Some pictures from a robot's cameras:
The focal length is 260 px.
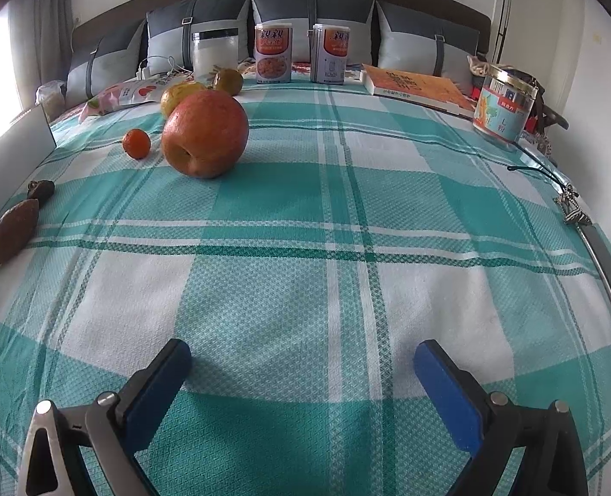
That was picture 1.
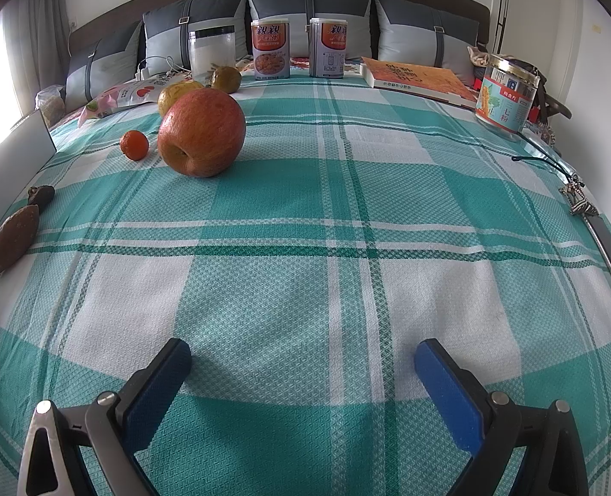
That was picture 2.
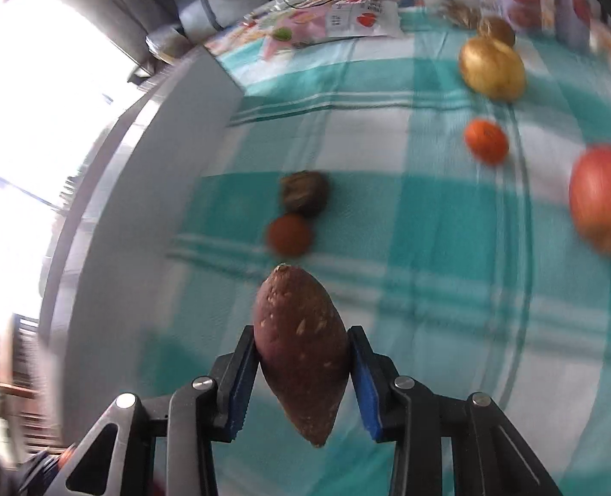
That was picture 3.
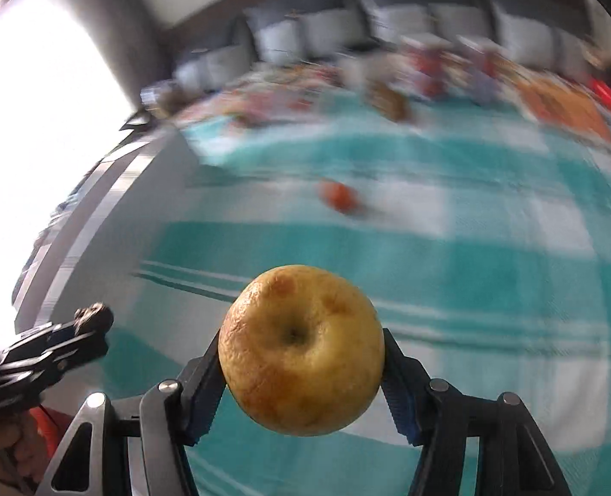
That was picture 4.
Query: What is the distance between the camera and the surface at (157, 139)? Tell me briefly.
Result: Looks like 39.8cm.
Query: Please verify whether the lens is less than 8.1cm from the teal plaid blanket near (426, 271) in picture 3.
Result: no
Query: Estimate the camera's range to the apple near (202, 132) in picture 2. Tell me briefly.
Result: Estimated at 15.2cm.
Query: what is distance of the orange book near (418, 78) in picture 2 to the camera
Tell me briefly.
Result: 37.9cm or so.
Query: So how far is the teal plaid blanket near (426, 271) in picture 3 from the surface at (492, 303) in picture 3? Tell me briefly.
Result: Roughly 4.6cm.
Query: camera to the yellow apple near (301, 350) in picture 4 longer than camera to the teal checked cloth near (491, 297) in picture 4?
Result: no
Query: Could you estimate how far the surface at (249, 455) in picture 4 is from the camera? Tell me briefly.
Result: 15.1cm from the camera.
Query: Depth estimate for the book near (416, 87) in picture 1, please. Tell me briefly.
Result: 39.1cm from the camera.
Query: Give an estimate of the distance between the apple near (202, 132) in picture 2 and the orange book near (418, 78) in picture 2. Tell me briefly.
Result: Straight line: 42.7cm.
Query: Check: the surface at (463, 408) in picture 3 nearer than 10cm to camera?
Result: yes
